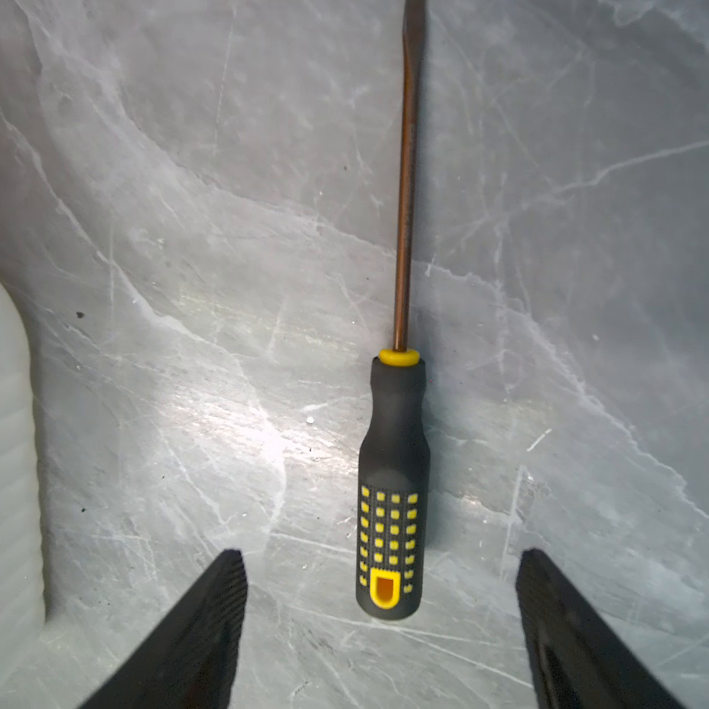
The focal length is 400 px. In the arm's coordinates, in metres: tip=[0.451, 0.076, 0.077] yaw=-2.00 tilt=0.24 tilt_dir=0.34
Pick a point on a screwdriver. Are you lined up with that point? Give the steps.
Screwdriver: pixel (396, 449)
Spot straight below the gripper: (406, 471)
Error right in the picture ≈ -0.005 m
Error up in the picture ≈ 0.006 m
Picture right, in the arm's axes = (cos(yaw), sin(yaw)) = (cos(-2.00), sin(-2.00)) = (-0.416, -0.909)
Picture up, in the arm's axes = (-sin(yaw), cos(yaw)) = (0.909, -0.416)
Move = error right · picture right + error up · picture up = -0.005 · (-0.416, -0.909) + 0.006 · (0.909, -0.416) = (0.008, 0.002) m
New position = tip + move = (0.451, 0.076) + (0.008, 0.002) = (0.459, 0.078) m
Distance to move = √(0.008² + 0.002²) = 0.008 m
Lined up (within 0.02 m)? 0.008 < 0.02, so yes
